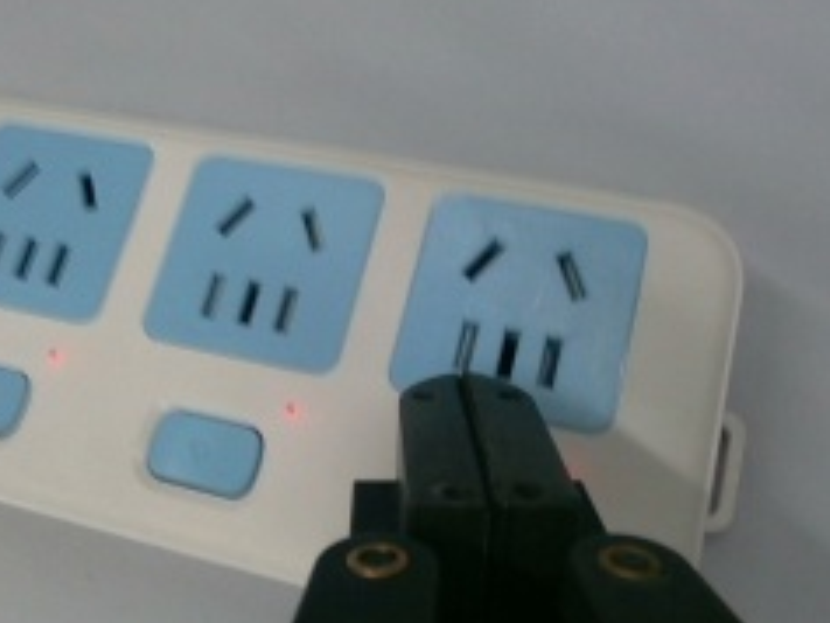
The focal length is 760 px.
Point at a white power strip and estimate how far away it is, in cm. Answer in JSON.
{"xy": [106, 316], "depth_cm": 12.5}
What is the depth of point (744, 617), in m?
0.13
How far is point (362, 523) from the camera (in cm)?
8.7
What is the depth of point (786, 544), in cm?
12.7
